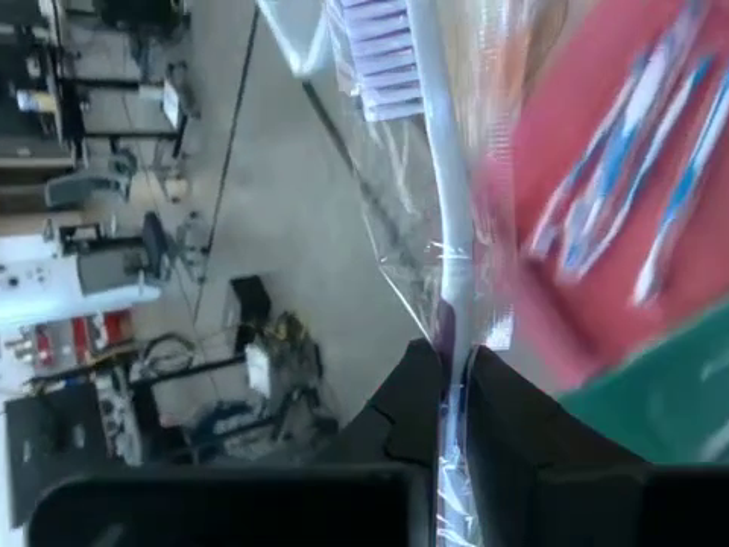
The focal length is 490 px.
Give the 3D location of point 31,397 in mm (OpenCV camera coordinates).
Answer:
(-1719, 642, 2662)

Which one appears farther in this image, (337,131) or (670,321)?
(337,131)

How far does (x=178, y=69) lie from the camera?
13.502 ft

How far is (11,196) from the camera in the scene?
4.37m

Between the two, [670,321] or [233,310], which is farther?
[233,310]

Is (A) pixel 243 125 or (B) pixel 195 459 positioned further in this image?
(A) pixel 243 125

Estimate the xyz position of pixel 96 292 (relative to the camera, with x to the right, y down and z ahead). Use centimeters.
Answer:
(-223.6, 16.0, 428.8)

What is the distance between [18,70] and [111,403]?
2.35 metres

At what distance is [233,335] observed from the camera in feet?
11.08

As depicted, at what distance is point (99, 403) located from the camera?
8.911 ft

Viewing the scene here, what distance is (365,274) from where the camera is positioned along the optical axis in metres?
2.35

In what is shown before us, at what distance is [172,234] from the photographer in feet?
14.46

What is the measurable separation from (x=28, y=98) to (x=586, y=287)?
13.076ft

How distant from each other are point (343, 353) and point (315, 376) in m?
0.41

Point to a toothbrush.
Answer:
(451, 192)

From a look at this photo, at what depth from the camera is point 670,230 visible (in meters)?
0.33

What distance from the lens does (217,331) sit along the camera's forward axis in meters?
3.89

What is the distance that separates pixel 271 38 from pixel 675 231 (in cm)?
283.8
